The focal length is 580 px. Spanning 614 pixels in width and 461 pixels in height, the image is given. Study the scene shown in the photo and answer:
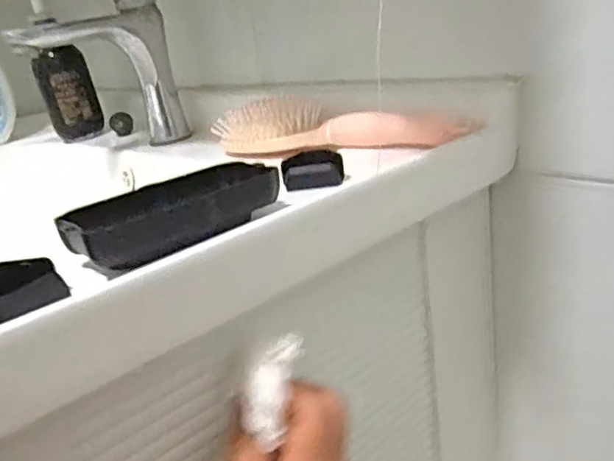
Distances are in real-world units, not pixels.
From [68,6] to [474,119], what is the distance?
0.585 metres

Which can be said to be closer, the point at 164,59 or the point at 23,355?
the point at 23,355

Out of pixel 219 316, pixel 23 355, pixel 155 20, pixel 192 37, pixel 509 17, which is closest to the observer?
pixel 23 355

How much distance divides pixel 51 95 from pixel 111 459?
1.898ft

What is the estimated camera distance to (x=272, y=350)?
297 millimetres

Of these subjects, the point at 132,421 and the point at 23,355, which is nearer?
the point at 23,355

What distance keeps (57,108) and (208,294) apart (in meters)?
0.580

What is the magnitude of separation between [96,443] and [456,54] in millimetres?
478

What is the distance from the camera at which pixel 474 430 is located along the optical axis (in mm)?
510

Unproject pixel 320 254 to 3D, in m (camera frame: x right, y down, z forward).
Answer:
(0.007, 0.013, 0.306)

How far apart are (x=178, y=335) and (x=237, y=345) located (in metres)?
0.058

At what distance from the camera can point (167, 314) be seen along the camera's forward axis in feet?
0.823

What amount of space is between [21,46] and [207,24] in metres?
0.222

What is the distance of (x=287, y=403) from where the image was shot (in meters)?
0.290

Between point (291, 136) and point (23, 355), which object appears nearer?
point (23, 355)

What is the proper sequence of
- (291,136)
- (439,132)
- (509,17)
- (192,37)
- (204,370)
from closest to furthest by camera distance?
(204,370) → (439,132) → (291,136) → (509,17) → (192,37)

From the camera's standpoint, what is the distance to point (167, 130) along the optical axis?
2.152ft

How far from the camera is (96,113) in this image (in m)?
0.772

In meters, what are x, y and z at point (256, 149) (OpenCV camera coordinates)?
(-0.042, -0.067, 0.482)

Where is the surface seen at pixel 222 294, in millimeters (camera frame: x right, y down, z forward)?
(-39, 29, 268)

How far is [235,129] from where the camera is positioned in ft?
1.701

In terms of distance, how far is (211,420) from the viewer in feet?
1.012

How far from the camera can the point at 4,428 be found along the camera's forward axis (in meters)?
0.209
